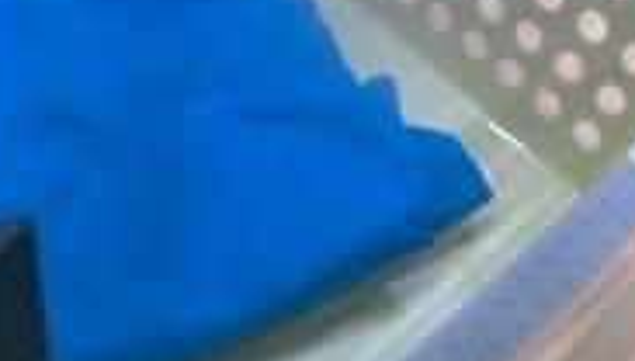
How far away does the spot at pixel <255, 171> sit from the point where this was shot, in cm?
~21 centimetres.
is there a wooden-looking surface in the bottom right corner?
yes, there is
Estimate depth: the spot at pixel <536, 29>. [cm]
~22 centimetres.
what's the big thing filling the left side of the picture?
a piece of blue fabric
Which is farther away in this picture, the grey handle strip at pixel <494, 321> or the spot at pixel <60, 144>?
The spot at pixel <60, 144>.
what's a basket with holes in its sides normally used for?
holding and carrying things
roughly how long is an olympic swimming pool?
an olympic swimming pool is 50 metres long.
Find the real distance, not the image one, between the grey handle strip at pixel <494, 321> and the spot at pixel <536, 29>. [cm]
~12 centimetres.
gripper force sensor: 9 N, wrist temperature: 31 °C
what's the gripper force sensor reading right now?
the gripper force sensor reads 9 N.
